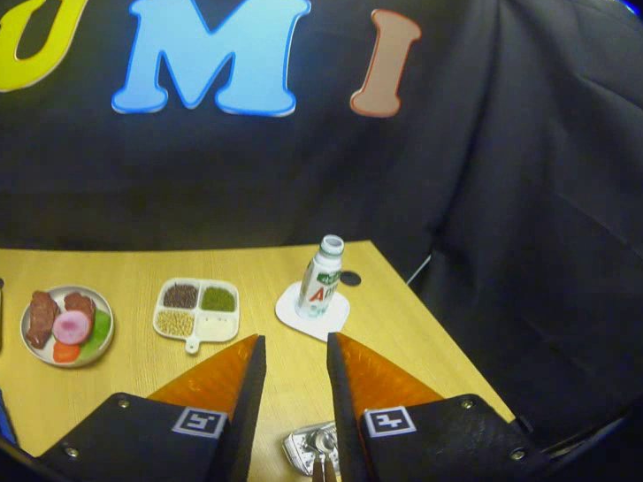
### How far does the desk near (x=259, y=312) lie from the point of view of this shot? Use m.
0.578 m, roughly.

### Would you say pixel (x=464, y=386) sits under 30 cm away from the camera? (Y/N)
N

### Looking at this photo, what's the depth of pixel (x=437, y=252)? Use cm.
Around 99.0 cm.

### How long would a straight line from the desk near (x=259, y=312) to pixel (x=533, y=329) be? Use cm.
It comes to 81.0 cm.

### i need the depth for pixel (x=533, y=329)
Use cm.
That's 68.1 cm.

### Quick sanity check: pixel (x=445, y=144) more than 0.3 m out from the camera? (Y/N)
Y

